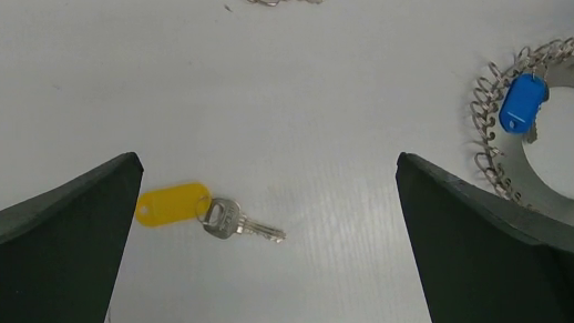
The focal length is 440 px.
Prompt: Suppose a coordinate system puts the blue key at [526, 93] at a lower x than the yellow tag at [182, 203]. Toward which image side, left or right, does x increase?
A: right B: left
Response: B

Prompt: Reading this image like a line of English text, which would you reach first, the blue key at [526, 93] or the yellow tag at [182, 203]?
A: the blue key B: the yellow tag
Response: B

